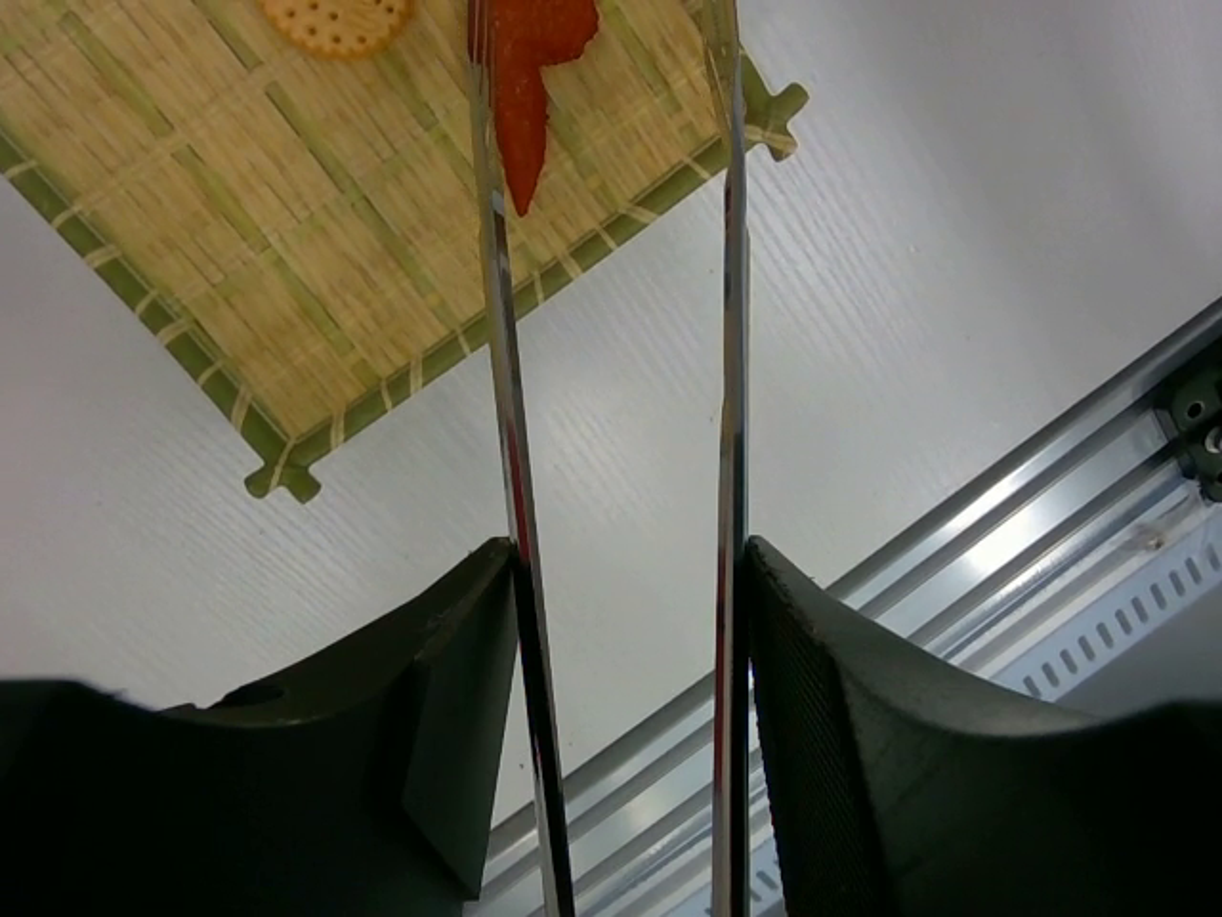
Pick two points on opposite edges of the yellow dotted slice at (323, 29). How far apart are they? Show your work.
Actual span ≈ 3.5 cm
Endpoints: (277, 29), (401, 29)
Span in the image = 401 - 277 = 124 px
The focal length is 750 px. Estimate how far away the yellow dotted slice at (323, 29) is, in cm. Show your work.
Distance from the camera = focal length * actual span / span in the image = 750 * 3.5 / 124 = 21.2 cm
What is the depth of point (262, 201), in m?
0.24
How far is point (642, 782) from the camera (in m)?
0.35
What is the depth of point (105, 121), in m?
0.22
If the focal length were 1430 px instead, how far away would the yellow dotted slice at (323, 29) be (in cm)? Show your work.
Distance from the camera = focal length * actual span / span in the image = 1430 * 3.5 / 124 = 40.4 cm
